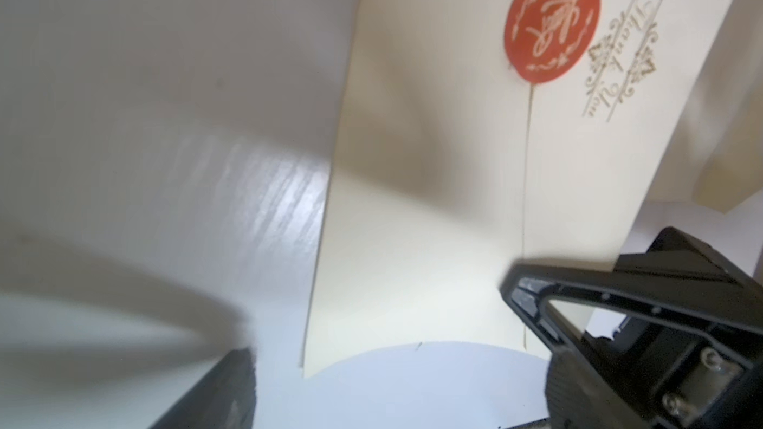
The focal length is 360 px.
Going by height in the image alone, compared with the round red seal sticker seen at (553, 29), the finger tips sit lower.
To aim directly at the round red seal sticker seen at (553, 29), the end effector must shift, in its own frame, up.
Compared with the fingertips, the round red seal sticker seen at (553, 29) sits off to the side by 4.2 centimetres right.
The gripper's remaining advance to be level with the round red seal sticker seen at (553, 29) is 4.3 centimetres.
